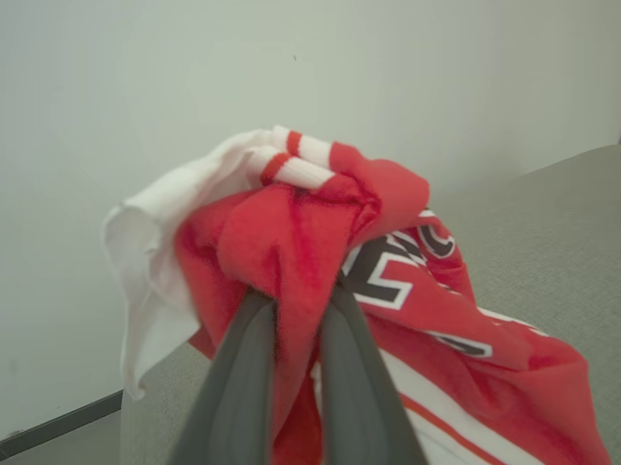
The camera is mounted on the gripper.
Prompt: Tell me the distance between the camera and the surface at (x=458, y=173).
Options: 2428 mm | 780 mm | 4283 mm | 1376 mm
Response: 780 mm

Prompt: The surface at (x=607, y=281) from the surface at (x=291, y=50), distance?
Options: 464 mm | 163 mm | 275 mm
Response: 464 mm

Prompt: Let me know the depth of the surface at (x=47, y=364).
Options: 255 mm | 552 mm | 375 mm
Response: 552 mm

